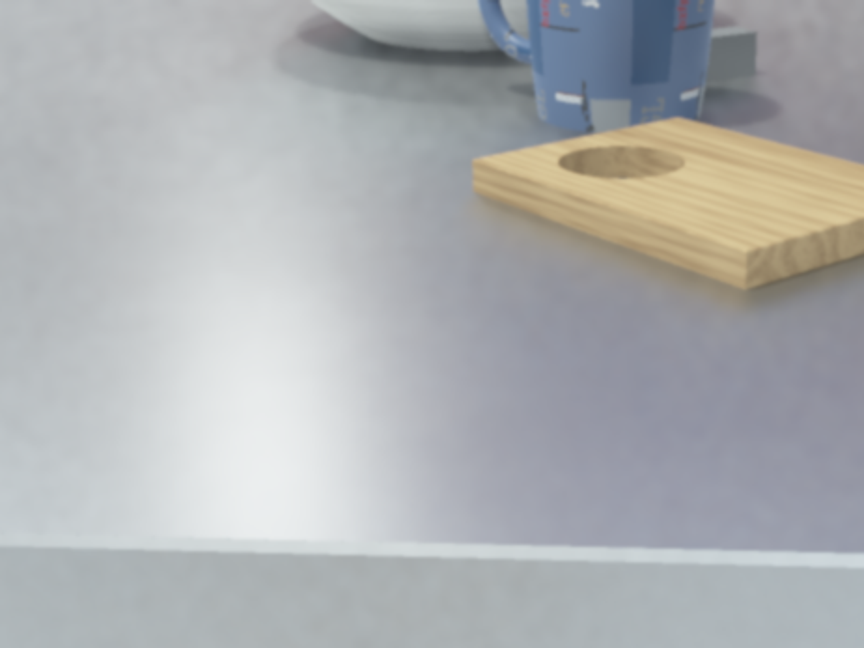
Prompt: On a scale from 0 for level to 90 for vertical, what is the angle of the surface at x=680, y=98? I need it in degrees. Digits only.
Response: 83

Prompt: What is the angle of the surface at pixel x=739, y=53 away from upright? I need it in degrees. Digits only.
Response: 0

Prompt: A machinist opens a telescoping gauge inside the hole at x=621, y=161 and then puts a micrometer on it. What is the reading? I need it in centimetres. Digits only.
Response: 4.5

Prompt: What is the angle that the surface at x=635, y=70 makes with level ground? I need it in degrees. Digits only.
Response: 85

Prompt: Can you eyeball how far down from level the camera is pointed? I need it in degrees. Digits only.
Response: 21

